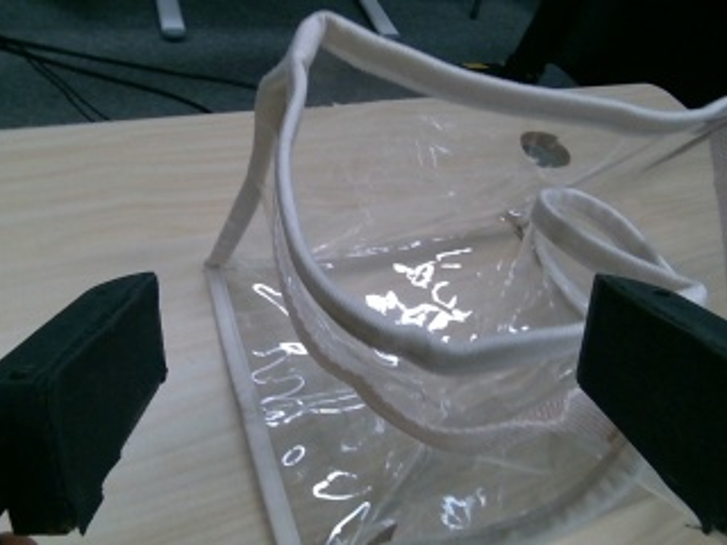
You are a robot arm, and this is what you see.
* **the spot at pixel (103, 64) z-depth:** 1.350 metres
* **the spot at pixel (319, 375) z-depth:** 0.281 metres
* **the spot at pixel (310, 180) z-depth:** 0.372 metres
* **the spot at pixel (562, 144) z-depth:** 0.491 metres
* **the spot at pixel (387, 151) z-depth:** 0.417 metres
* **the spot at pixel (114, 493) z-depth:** 0.219 metres
